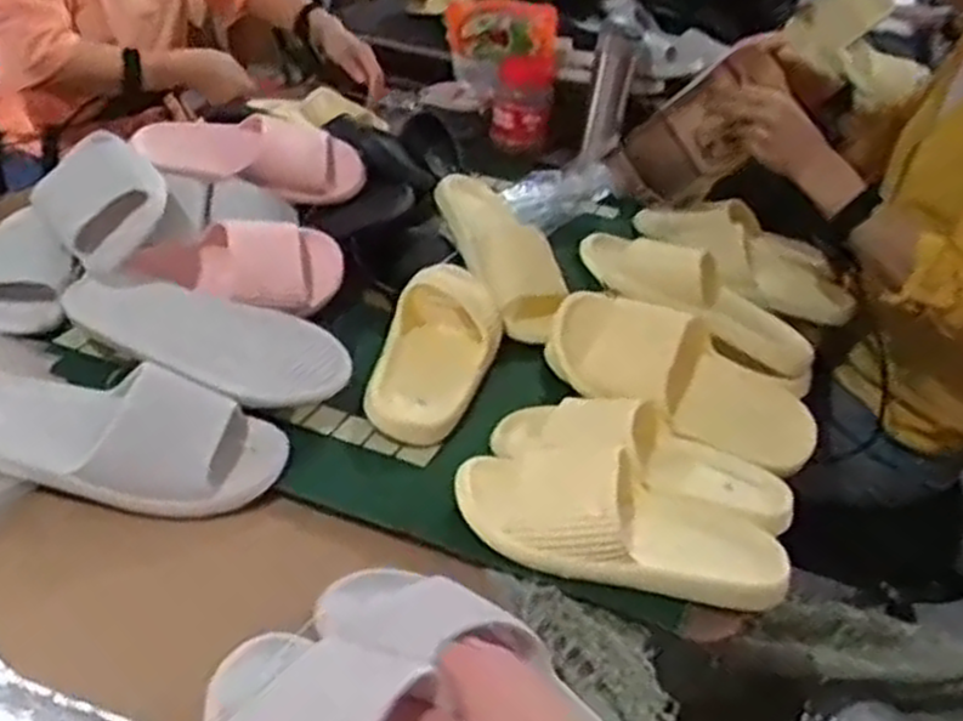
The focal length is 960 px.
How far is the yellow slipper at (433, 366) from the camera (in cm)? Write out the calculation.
Edge pixels: (468, 270), (395, 441)
Physical span parallel to the image plane: about 17.8 cm
Span in pixels = sqrt((468 - 395)^2 + (441 - 270)^2) = 186 px
Depth = focal length * physical span / span in pixels = 960 * 17.8 / 186 = 91.9 cm
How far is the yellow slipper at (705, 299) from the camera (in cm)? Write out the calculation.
Edge pixels: (585, 237), (814, 356)
Physical span parallel to the image plane: about 26.4 cm
Span in pixels = sqrt((814 - 585)^2 + (356 - 237)^2) = 258 px
Depth = focal length * physical span / span in pixels = 960 * 26.4 / 258 = 98.2 cm
